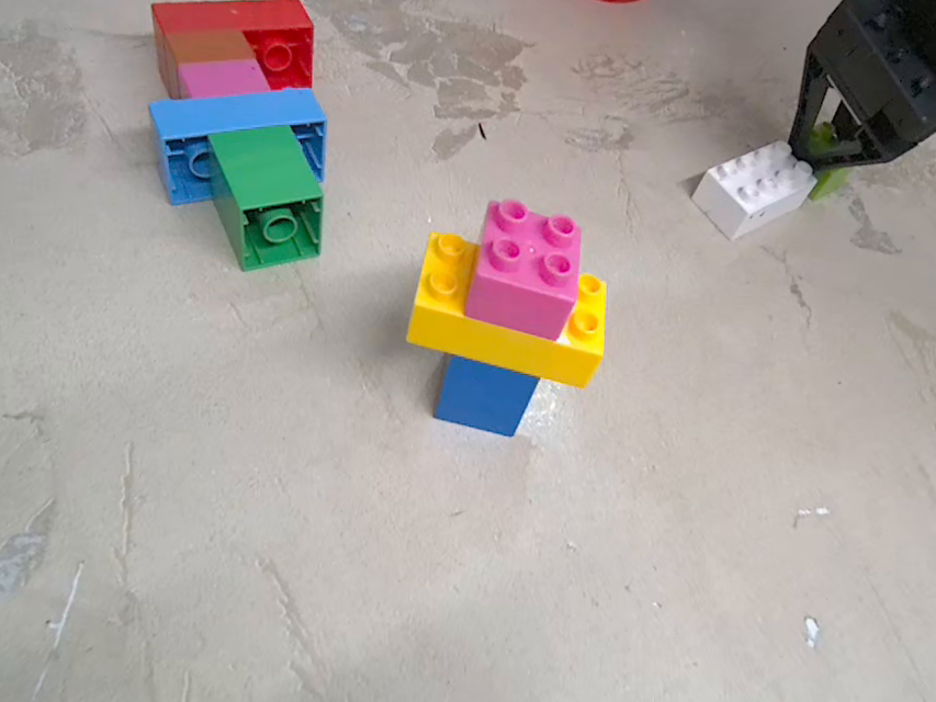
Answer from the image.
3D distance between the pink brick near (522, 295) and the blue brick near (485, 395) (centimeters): 5.4
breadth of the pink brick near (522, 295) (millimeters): 30
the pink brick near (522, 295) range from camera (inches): 8.6
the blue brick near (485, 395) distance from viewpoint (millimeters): 262
